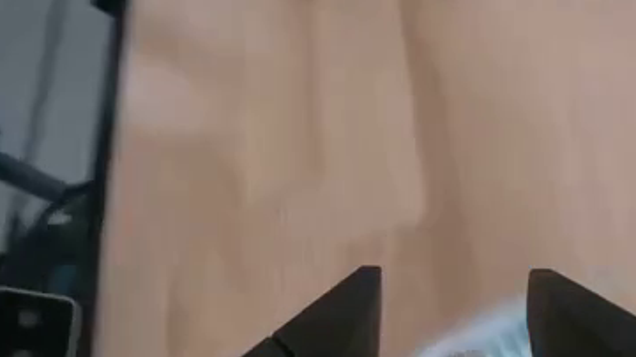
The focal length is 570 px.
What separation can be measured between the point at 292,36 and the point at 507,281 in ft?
0.547

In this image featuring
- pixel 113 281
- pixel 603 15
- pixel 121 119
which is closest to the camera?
pixel 603 15

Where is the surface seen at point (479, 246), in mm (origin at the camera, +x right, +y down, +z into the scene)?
(55, 23, 189)

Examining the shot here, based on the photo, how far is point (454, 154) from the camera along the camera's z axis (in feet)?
0.679

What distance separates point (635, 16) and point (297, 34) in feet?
0.518

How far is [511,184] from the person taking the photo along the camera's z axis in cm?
18.9

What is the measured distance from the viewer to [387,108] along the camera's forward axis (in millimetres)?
235

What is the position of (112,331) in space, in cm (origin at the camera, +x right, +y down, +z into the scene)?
(-9.9, 7.5, 29.9)

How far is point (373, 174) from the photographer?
22.8 centimetres

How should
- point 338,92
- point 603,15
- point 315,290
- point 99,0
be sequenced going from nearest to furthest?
1. point 603,15
2. point 315,290
3. point 338,92
4. point 99,0

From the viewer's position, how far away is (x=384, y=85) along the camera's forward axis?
24.0cm

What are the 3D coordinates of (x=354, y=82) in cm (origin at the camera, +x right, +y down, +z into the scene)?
(1.7, -4.2, 25.2)

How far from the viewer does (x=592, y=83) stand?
0.595 feet

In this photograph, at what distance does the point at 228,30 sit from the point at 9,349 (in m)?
0.184

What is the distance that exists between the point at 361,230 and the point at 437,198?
0.112 ft

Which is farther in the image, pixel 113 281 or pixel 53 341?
pixel 113 281

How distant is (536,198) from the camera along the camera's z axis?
0.595 feet

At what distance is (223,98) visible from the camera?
30.6 cm

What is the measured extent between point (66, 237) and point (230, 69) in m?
0.125

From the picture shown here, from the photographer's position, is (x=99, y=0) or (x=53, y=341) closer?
(x=53, y=341)

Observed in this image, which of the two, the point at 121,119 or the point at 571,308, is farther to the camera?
the point at 121,119

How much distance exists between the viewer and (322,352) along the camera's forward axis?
7.0cm

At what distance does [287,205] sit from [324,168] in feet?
0.076
